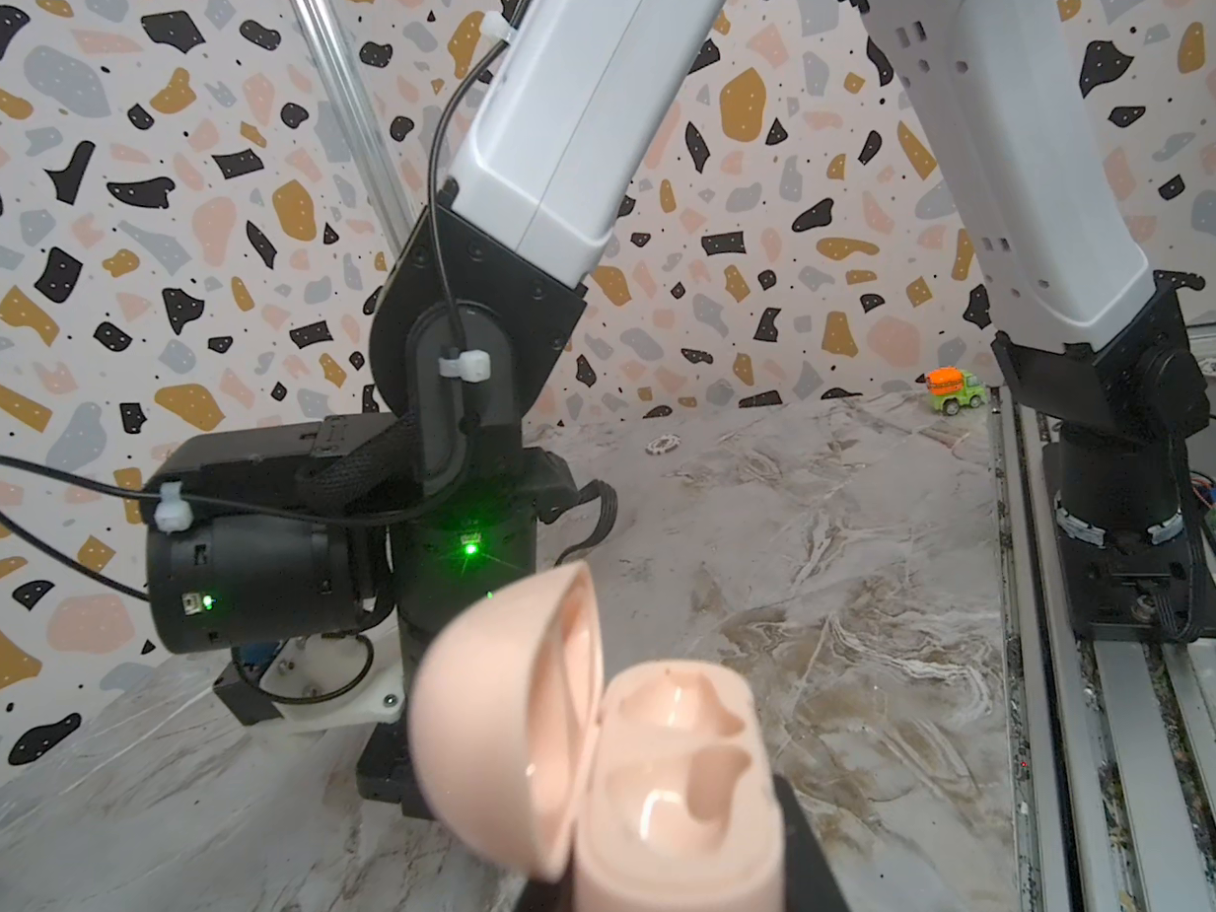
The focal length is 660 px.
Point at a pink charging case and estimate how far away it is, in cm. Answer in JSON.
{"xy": [552, 809], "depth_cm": 6.4}
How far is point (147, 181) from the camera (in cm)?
65.3
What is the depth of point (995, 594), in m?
0.411
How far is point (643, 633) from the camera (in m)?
0.466
